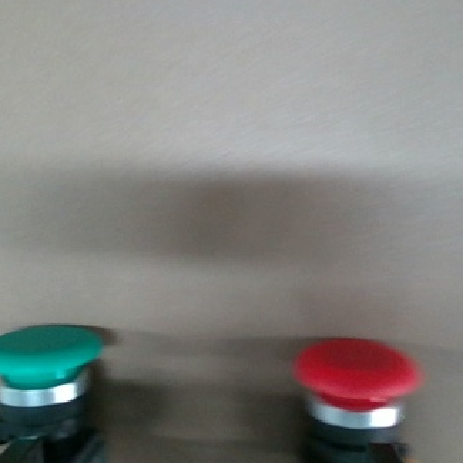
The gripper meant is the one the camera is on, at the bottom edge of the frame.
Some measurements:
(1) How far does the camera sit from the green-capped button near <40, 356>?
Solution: 172 mm
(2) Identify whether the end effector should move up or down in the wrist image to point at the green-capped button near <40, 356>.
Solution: up
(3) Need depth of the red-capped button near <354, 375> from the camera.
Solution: 169 mm
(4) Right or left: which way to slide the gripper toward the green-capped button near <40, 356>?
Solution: left
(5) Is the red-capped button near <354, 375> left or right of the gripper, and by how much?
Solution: right: 44 mm
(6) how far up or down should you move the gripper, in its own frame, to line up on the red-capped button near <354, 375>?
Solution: up: 22 mm
